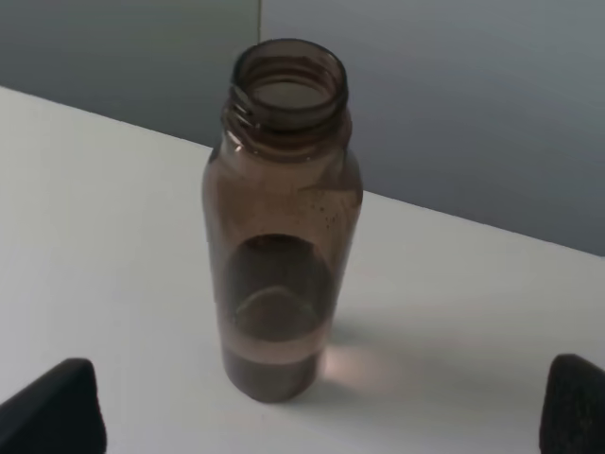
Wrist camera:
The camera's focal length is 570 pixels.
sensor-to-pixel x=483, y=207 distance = 59 centimeters
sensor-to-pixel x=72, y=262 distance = 41 centimeters
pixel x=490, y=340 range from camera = 41 centimeters
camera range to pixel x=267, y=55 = 22 centimeters
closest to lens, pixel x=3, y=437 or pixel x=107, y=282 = Pixel x=3, y=437
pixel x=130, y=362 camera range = 37 centimeters
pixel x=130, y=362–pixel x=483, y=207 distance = 39 centimeters
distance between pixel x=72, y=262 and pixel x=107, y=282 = 3 centimeters
